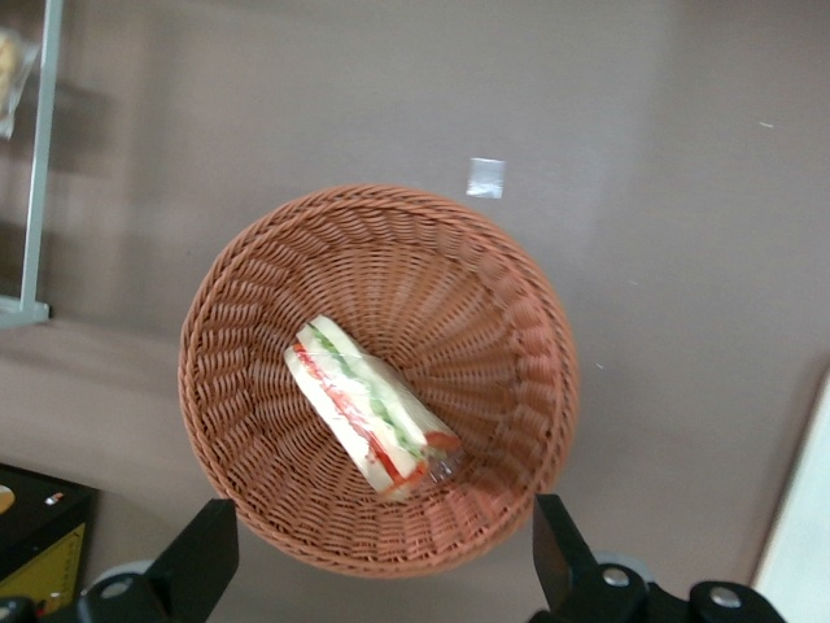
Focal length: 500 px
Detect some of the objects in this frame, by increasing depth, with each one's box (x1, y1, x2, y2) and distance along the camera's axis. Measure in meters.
wrapped sandwich: [284, 315, 460, 500]; 0.315 m
black and yellow box: [0, 463, 97, 615]; 0.390 m
silver tape piece: [467, 158, 506, 199]; 0.398 m
brown wicker basket: [179, 186, 578, 578]; 0.399 m

